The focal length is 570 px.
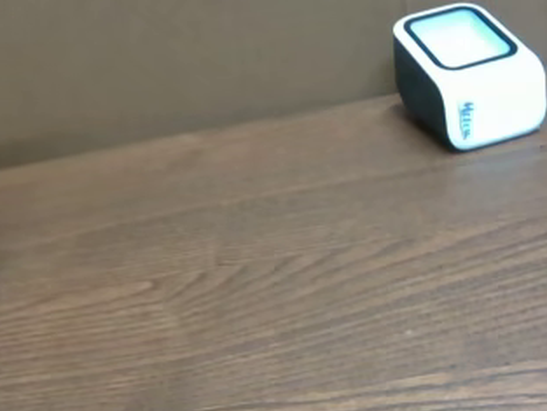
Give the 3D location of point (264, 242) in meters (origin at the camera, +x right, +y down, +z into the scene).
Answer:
(-0.008, 0.027, 0.422)

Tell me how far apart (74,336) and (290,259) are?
0.155 metres

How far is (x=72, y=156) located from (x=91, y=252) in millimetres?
213

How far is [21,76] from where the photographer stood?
1.940 ft

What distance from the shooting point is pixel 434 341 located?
319mm

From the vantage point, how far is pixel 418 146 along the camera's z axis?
0.512 m

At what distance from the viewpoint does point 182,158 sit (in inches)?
22.37

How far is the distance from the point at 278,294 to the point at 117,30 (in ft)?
1.157

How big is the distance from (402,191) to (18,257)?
0.317m

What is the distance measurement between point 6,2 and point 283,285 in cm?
41.8

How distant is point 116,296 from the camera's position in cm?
39.4

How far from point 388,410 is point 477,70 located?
0.975ft

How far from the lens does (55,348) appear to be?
1.168 ft

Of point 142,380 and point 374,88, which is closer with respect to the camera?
point 142,380

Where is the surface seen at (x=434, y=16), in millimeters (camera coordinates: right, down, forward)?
(143, -170, 523)

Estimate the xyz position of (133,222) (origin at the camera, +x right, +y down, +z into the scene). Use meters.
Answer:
(-0.120, 0.015, 0.475)

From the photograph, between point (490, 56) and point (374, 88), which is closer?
point (490, 56)

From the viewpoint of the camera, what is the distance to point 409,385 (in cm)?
29.6

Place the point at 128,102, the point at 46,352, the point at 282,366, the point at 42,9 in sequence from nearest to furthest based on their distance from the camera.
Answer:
1. the point at 282,366
2. the point at 46,352
3. the point at 42,9
4. the point at 128,102

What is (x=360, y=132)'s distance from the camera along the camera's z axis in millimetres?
555

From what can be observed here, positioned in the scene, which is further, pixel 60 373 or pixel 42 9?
pixel 42 9

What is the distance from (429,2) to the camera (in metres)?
0.578

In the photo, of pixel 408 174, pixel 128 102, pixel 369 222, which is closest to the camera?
pixel 369 222
